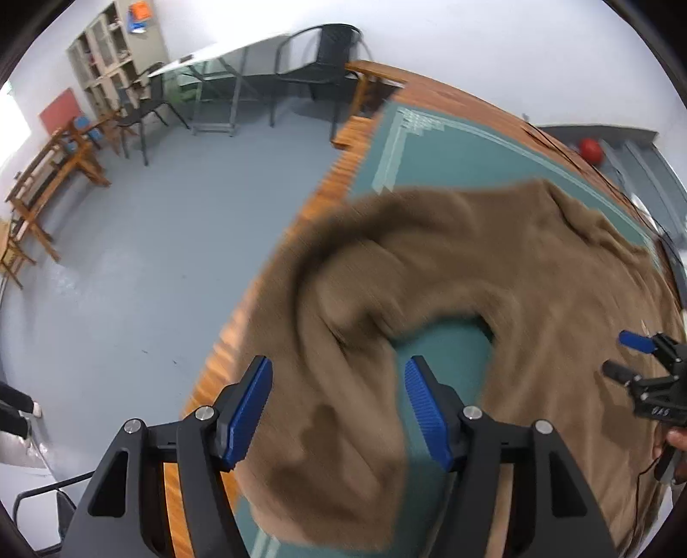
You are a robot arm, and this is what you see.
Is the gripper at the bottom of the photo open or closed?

The gripper is open, with a wide gap between its fingers.

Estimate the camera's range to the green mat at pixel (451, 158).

0.324 metres

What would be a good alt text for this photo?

A robot gripper reaches over a rumpled brown cloth on a table in a room with chairs along the walls.

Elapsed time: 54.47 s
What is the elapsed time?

54.47 s

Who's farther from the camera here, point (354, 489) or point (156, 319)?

point (156, 319)

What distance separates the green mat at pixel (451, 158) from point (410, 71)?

1.632 metres

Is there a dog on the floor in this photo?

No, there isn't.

